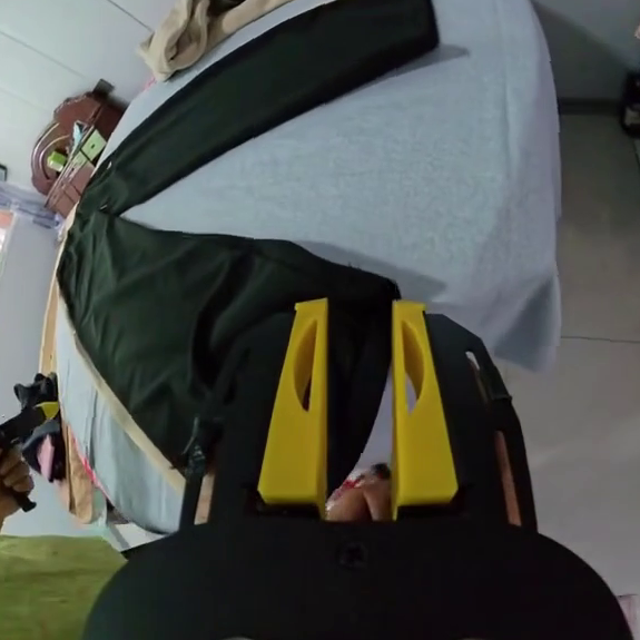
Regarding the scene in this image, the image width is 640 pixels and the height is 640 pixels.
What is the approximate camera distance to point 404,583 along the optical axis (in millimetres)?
39

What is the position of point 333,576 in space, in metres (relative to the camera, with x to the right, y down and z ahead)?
(0.001, 0.043, 0.042)

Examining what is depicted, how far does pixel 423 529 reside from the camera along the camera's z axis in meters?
0.046

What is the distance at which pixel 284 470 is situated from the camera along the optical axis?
0.066 metres

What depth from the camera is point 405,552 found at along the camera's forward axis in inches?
1.71

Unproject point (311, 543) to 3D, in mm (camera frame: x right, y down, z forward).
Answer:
(-3, 39, 47)

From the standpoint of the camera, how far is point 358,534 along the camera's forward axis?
0.048 metres

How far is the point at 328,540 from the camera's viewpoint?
47 millimetres

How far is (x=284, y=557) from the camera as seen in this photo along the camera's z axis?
4.5 centimetres

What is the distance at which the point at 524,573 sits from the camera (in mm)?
35

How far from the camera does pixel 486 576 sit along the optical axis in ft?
0.122
